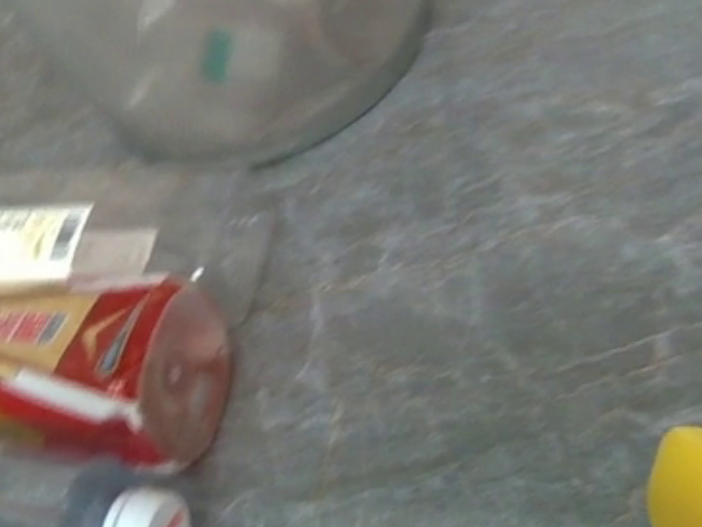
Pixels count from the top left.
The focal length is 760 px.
Q1. Depth reading at point column 70, row 120?
A1. 47.7 centimeters

Q2. Depth reading at the white-labelled bottle seen at column 35, row 242?
A2. 34.1 centimeters

Q3. Depth reading at the bin seen at column 228, row 12?
A3. 33.1 centimeters

Q4. Depth reading at point column 415, row 396?
A4. 30.4 centimeters

